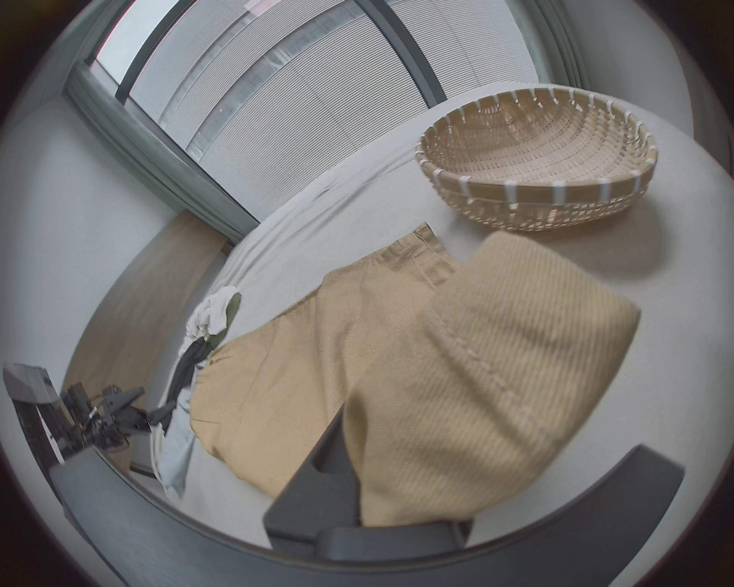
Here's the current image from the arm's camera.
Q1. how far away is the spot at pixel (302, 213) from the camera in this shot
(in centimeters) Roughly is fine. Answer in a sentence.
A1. From the lens, the spot at pixel (302, 213) is about 62 cm away.

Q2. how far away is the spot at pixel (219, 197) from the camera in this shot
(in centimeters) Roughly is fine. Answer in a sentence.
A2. From the lens, the spot at pixel (219, 197) is about 101 cm away.

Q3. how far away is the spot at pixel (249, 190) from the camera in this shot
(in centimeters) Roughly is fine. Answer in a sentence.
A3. From the lens, the spot at pixel (249, 190) is about 110 cm away.

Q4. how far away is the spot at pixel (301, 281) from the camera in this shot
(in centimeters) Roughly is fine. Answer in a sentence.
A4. From the lens, the spot at pixel (301, 281) is about 35 cm away.

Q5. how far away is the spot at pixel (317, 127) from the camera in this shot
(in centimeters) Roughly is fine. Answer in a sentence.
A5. From the lens, the spot at pixel (317, 127) is about 88 cm away.

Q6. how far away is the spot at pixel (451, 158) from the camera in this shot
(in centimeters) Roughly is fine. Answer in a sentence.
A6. From the lens, the spot at pixel (451, 158) is about 24 cm away.

